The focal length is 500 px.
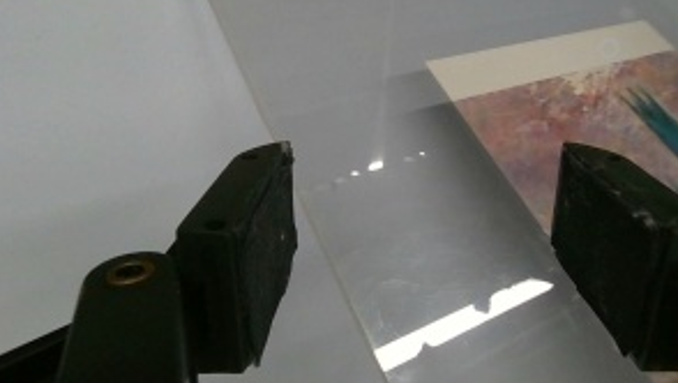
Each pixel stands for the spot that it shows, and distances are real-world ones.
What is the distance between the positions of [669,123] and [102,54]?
22.2 cm

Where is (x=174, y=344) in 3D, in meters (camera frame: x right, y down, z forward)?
(-0.019, 0.017, 0.060)

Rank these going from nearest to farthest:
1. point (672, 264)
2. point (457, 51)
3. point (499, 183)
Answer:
point (672, 264)
point (499, 183)
point (457, 51)

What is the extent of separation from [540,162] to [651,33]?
120mm

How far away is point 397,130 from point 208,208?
0.136 m

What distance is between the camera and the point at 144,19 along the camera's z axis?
7.97 inches

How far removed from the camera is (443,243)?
0.615 feet

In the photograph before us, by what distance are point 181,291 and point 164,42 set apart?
0.490 feet

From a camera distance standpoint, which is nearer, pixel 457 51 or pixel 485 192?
pixel 485 192

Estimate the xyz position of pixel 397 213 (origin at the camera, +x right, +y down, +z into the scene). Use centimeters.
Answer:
(2.3, 0.8, 18.9)

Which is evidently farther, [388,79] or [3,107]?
[388,79]

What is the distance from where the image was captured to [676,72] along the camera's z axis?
21.1 centimetres

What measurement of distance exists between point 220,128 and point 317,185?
0.136 ft

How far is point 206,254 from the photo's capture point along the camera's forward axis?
0.243ft

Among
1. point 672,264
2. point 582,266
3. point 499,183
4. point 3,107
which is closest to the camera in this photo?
point 672,264

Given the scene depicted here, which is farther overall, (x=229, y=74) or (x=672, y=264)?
(x=229, y=74)

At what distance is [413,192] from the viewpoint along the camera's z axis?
0.194 meters

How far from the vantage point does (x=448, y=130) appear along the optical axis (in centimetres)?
21.0

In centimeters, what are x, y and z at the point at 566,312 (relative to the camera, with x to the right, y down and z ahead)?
(8.7, 4.7, 18.5)

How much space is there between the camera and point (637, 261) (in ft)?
0.242

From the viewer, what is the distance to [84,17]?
0.197m

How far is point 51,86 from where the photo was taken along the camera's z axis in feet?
0.601

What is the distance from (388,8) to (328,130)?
3.00 inches
